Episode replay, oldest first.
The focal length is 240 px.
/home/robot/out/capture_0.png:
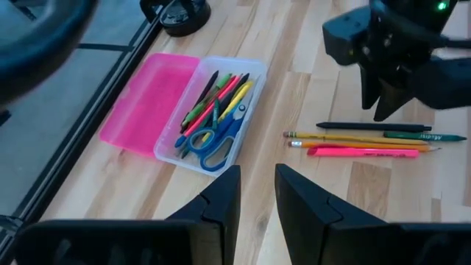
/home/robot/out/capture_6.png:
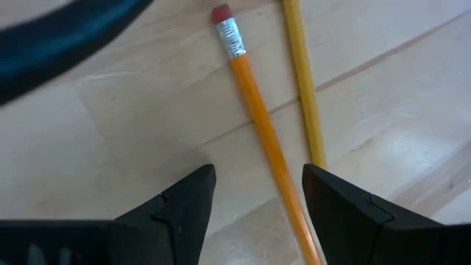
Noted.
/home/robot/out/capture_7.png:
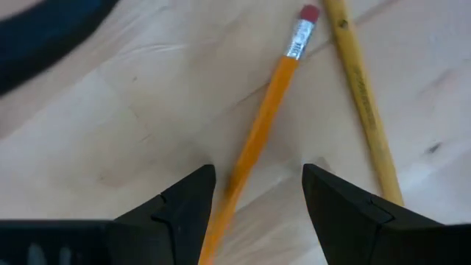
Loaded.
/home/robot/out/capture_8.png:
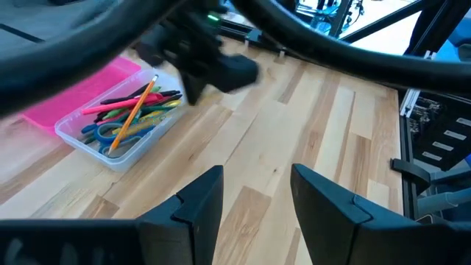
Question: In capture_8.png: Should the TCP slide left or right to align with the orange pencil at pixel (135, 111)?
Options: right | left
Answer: left

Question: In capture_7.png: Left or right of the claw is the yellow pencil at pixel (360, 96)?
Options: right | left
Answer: right

